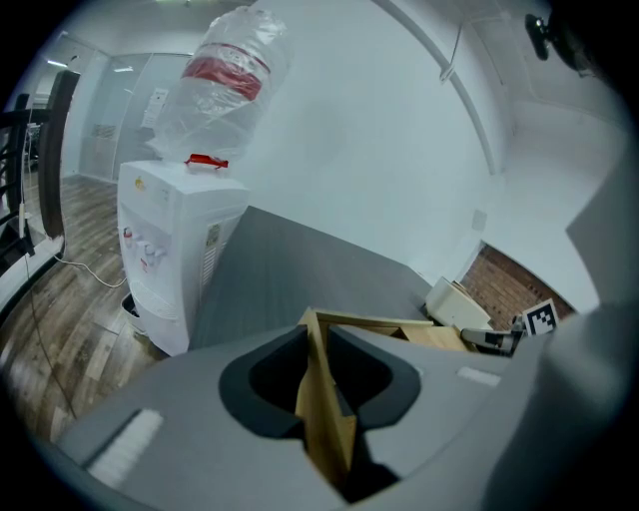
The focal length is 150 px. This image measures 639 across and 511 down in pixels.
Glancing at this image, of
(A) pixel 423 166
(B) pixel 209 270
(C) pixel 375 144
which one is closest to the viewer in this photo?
(B) pixel 209 270

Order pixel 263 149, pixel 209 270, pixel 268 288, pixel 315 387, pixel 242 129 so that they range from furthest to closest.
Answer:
pixel 263 149 > pixel 209 270 > pixel 242 129 > pixel 268 288 > pixel 315 387

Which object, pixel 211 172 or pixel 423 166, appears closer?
pixel 211 172

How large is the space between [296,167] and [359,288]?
49.1 centimetres

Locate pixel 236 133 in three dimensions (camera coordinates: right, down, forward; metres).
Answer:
(-0.184, -0.280, 0.268)

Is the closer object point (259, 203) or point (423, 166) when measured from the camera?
point (259, 203)

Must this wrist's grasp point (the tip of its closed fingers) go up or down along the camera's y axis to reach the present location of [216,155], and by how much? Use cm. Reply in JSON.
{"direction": "up", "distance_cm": 28.3}

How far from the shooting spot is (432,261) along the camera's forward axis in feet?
3.596

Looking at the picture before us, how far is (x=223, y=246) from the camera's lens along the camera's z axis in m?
0.436

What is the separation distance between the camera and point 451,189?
78.2 centimetres

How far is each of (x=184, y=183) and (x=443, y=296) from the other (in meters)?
0.703

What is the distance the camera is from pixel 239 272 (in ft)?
0.778

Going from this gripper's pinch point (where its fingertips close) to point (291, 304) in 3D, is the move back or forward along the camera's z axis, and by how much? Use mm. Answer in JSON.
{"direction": "forward", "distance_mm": 123}

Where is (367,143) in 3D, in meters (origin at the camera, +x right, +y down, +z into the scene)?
(0.219, -0.475, 0.540)

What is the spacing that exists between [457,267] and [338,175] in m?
1.462

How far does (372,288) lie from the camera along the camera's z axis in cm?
42.7

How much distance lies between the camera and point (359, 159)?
1.870 feet

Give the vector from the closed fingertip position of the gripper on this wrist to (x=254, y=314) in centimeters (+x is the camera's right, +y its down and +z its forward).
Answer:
(-9.0, 2.7, 7.5)

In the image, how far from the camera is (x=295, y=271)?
32.1 centimetres

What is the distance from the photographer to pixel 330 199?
2.083 feet

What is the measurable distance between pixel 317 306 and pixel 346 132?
64.1 cm

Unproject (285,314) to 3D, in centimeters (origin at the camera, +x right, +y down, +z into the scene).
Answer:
(-4.6, 8.8, 21.0)

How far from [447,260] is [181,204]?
1.769 metres

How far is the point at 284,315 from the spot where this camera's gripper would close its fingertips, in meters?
0.117

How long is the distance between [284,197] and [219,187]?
1.001ft

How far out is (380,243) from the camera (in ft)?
2.753

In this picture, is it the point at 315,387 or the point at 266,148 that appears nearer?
the point at 315,387
